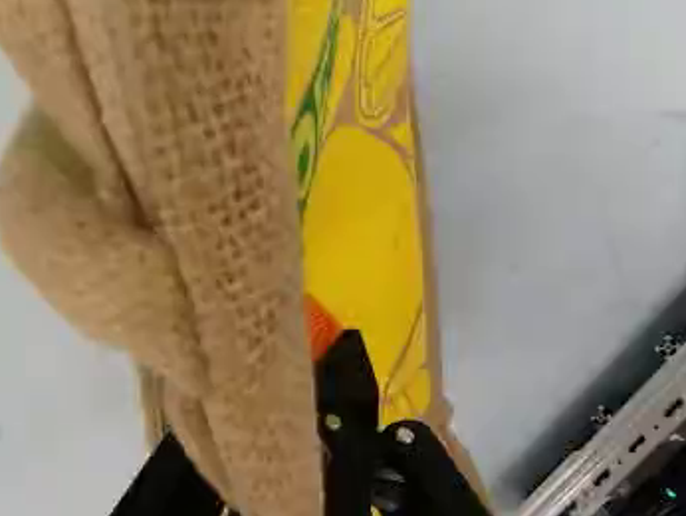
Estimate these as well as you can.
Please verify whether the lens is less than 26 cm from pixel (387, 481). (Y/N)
Y.

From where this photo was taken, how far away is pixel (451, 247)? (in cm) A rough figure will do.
45 cm.

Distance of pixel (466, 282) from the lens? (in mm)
473 mm.

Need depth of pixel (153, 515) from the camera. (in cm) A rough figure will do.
10 cm.

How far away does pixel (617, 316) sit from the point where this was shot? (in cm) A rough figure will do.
51 cm.

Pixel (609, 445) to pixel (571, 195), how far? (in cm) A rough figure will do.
26 cm.

